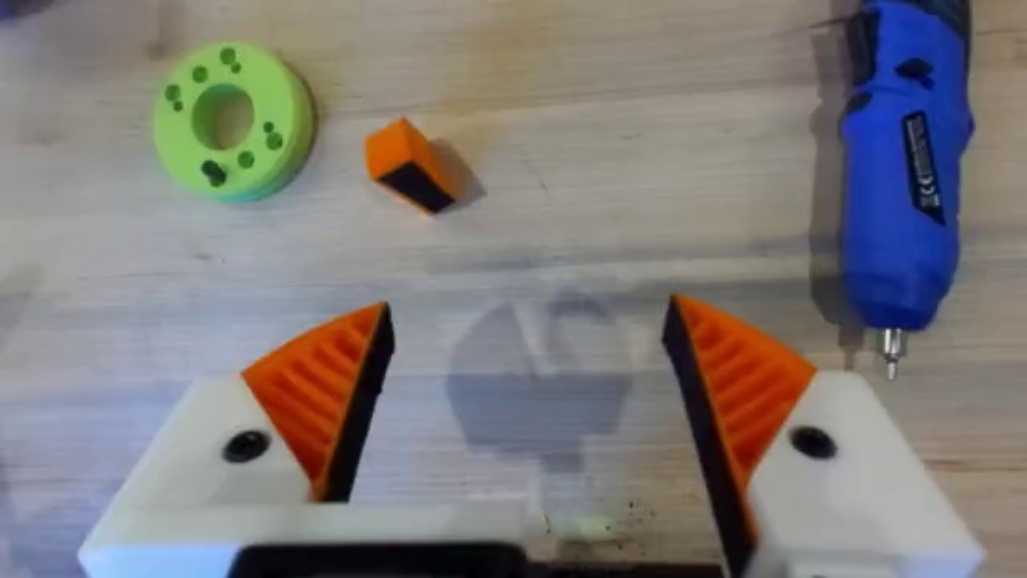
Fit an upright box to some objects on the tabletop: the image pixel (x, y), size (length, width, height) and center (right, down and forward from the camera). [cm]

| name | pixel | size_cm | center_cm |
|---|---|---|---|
| orange block | [400, 158] | [2.6, 2.4, 8.9] | [-4.4, -5.5, 28.4] |
| green plastic ring | [278, 143] | [9.1, 8.6, 2.3] | [-15.7, -9.3, 33.4] |

